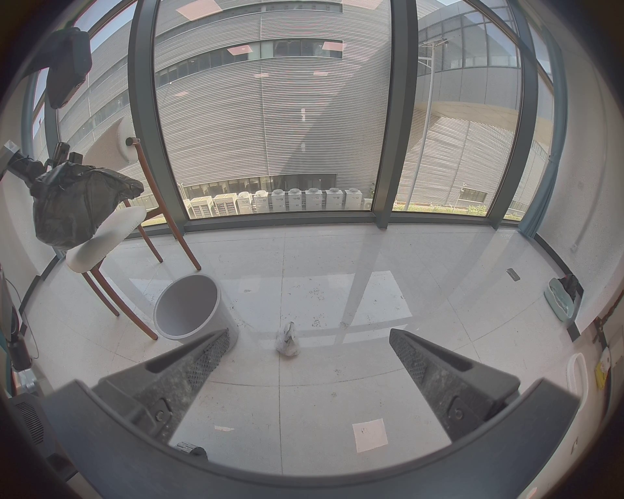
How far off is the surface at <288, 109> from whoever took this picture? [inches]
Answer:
27.5in
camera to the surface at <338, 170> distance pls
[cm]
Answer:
93.9cm
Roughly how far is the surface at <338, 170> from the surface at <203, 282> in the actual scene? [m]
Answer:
0.903m
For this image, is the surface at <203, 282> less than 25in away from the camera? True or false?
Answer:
true
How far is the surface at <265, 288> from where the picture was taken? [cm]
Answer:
73.8cm
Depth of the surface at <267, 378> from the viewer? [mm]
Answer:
457mm
